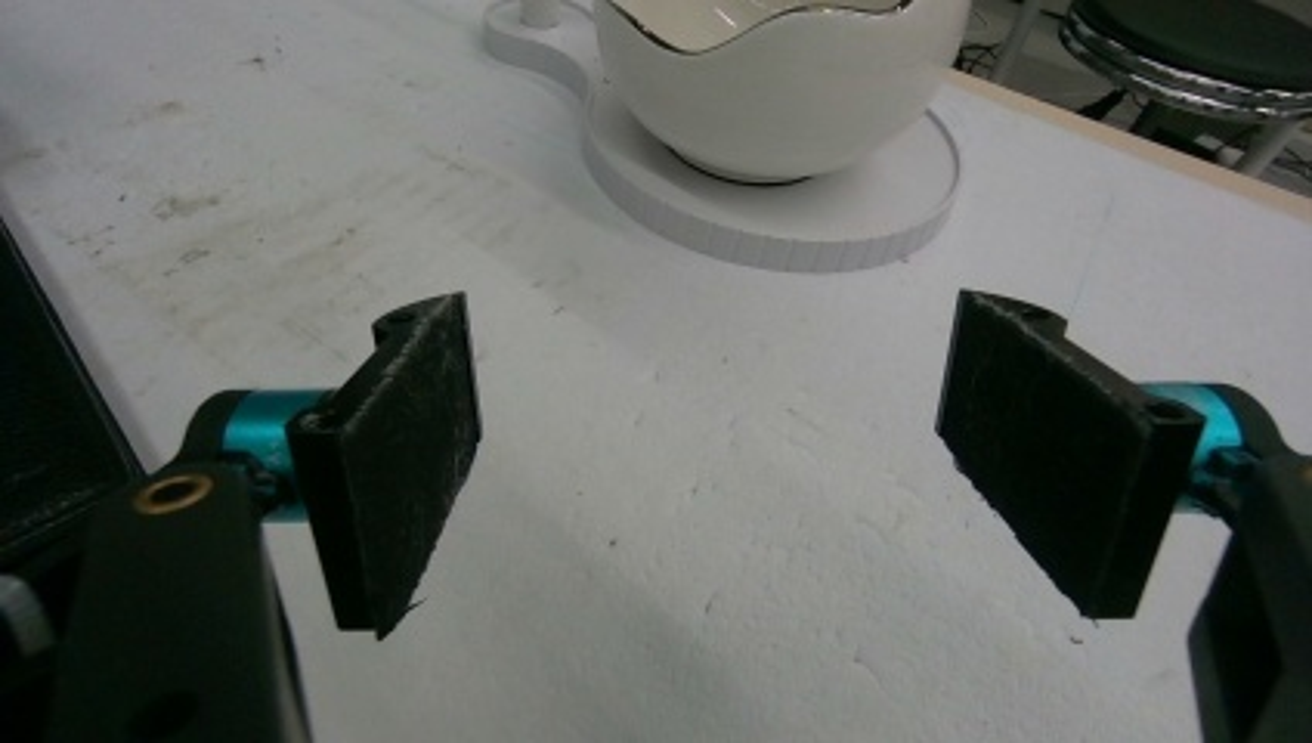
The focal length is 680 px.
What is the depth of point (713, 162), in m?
0.248
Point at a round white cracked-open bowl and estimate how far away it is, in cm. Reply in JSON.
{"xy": [772, 85], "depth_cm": 20.9}
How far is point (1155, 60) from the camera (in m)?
0.789
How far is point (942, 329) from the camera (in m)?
0.241
